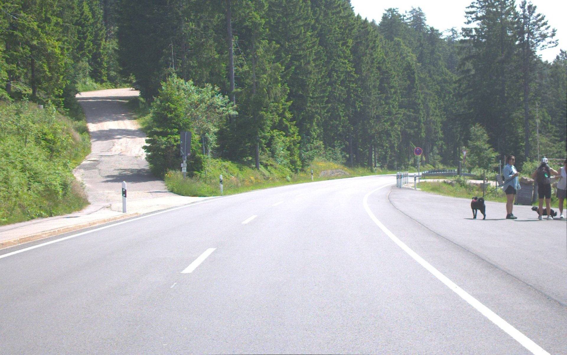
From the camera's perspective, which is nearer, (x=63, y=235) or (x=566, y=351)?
(x=566, y=351)

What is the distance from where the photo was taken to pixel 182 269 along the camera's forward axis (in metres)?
14.5

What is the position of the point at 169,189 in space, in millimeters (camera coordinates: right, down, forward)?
(-5901, 792, 53198)

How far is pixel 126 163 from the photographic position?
63.4 m

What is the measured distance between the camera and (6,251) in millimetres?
17962

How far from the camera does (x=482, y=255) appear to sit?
1653 cm

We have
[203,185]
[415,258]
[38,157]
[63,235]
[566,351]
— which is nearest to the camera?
[566,351]

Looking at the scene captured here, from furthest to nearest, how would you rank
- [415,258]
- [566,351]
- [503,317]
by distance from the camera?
1. [415,258]
2. [503,317]
3. [566,351]

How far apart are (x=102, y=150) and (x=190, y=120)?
14.1m

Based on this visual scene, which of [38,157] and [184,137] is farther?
[184,137]

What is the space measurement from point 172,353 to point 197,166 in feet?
168

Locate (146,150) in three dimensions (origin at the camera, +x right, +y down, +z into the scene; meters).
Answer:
(-9.45, -1.62, 70.56)

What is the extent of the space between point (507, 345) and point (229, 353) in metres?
2.37

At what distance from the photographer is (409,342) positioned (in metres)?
8.57

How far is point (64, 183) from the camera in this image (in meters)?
34.7

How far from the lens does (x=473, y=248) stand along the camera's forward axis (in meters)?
17.8

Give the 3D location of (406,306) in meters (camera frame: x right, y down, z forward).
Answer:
(1.31, 1.39, 10.65)

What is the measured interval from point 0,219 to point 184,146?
3174 centimetres

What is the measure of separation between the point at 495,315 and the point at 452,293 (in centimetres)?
169

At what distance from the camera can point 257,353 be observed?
8.07 metres

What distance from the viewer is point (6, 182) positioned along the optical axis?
101ft

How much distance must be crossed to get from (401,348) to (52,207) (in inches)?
1000
